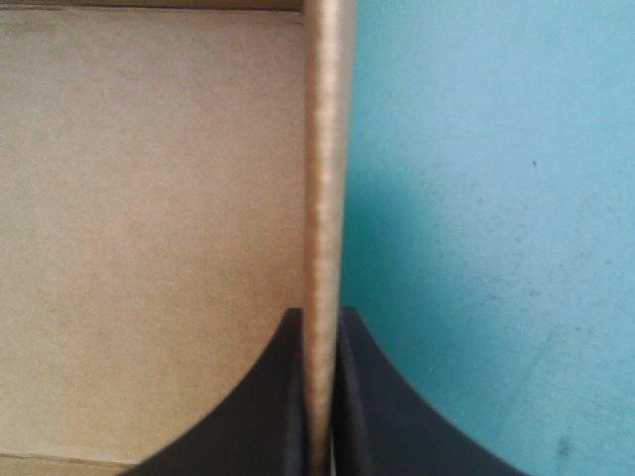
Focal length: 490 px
The tray at 159,238 has a depth from the camera of 0.176 meters.
From the lens, the spot at 297,350 is about 0.096 meters away.
The image puts the spot at 437,385 at a depth of 0.268 meters.
The depth of the spot at 273,442 is 0.066 meters.
The spot at 295,442 sits 0.068 meters from the camera.
Looking through the camera, the spot at 470,76 is about 0.288 meters away.
The distance between the lens and the spot at 468,84 is 0.288 meters.
